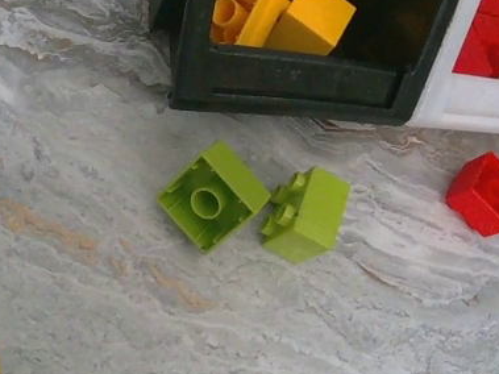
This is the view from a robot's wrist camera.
Question: Would moving the red lego near column 487, row 194 a bit to the right, as the camera sees it, bring it sideways closer to the yellow-orange lego near column 312, row 25?
A: yes
B: no
Answer: B

Question: Would a block dropped immediately to the image-left of the yellow-orange lego near column 312, row 25 crowd the space between the yellow-orange lego near column 312, row 25 and the red lego near column 487, row 194?
A: yes
B: no
Answer: B

